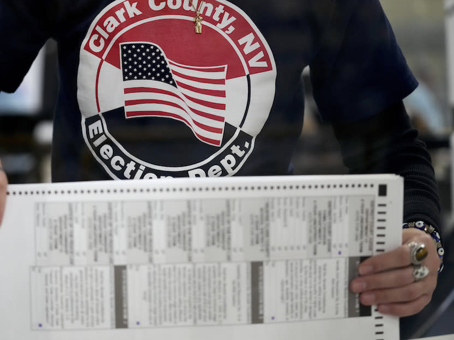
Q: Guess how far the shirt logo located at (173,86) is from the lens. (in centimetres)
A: I'd estimate 75.3 cm.
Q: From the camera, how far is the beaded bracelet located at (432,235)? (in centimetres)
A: About 78.3 cm from the camera.
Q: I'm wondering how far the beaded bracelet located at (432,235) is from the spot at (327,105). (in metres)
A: About 0.192 m.
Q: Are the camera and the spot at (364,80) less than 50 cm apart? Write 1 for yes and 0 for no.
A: 0
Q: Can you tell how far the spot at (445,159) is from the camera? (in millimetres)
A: I'd say 908 mm.
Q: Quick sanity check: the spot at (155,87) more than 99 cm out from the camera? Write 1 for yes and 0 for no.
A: 0
